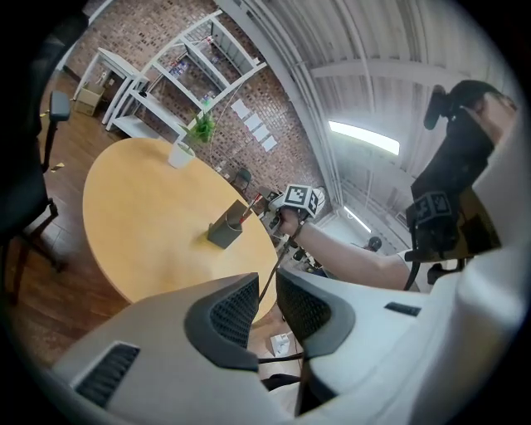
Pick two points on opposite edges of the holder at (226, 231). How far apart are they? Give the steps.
True size ≈ 9.1 cm
Edge pixels: (221, 216), (239, 235)
Size in pixels = √((239 - 221)² + (235 - 216)²) = 26 px
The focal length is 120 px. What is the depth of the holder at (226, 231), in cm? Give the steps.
Distance = focal length · true size / size in pixels = 120 · 9.1 / 26 = 42.0 cm
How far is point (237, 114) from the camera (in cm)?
179.2
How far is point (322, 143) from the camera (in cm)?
251.1
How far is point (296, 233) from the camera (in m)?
0.32
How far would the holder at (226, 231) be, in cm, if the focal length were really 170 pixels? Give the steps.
Distance = focal length · true size / size in pixels = 170 · 9.1 / 26 = 59.5 cm
